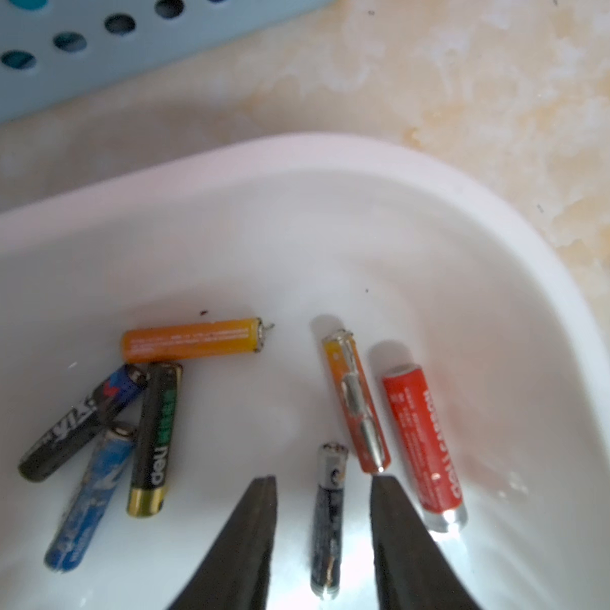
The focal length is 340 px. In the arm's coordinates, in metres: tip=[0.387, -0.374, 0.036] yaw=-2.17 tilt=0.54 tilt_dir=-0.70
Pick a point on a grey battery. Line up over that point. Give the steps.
Grey battery: at (331, 458)
Going straight down, the gripper lands at: (318, 467)
Gap right in the image ≈ 0.004 m
Gap up in the image ≈ 0.003 m
Image right, in the arm's axes = (cos(yaw), sin(yaw)) = (cos(-2.17), sin(-2.17)) = (-0.564, -0.826)
Image up, in the arm's axes = (-sin(yaw), cos(yaw)) = (0.826, -0.564)
Move = gap right × image right + gap up × image up = 0.004 × (-0.564, -0.826) + 0.003 × (0.826, -0.564) = (0.000, -0.005) m
Target = tip + move = (0.387, -0.374) + (0.000, -0.005) = (0.387, -0.379) m
Length of the move = √(0.000² + (-0.005)²) = 0.005 m
Lined up to begin with (within 0.02 m)? 0.005 < 0.02, so yes
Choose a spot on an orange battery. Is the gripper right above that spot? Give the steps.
Orange battery: at (236, 335)
Going straight down, the gripper lands at: (318, 467)
Gap right in the image ≈ -0.026 m
Gap up in the image ≈ 0.042 m
Image right, in the arm's axes = (cos(yaw), sin(yaw)) = (cos(-2.17), sin(-2.17)) = (-0.564, -0.826)
Image up, in the arm's axes = (-sin(yaw), cos(yaw)) = (0.826, -0.564)
Move = gap right × image right + gap up × image up = -0.026 × (-0.564, -0.826) + 0.042 × (0.826, -0.564) = (0.049, -0.002) m
Target = tip + move = (0.387, -0.374) + (0.049, -0.002) = (0.436, -0.376) m
Length of the move = √(0.049² + (-0.002)²) = 0.049 m
Lined up (within 0.02 m)? 0.049 ≥ 0.02, so no
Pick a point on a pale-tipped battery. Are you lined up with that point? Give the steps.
Pale-tipped battery: at (148, 484)
Going straight down, the gripper lands at: (318, 467)
Gap right in the image ≈ -0.053 m
Gap up in the image ≈ -0.001 m
Image right, in the arm's axes = (cos(yaw), sin(yaw)) = (cos(-2.17), sin(-2.17)) = (-0.564, -0.826)
Image up, in the arm's axes = (-sin(yaw), cos(yaw)) = (0.826, -0.564)
Move = gap right × image right + gap up × image up = -0.053 × (-0.564, -0.826) + (-0.001) × (0.826, -0.564) = (0.029, 0.044) m
Target = tip + move = (0.387, -0.374) + (0.029, 0.044) = (0.416, -0.330) m
Length of the move = √(0.029² + 0.044²) = 0.053 m
Lined up (within 0.02 m)? 0.053 ≥ 0.02, so no
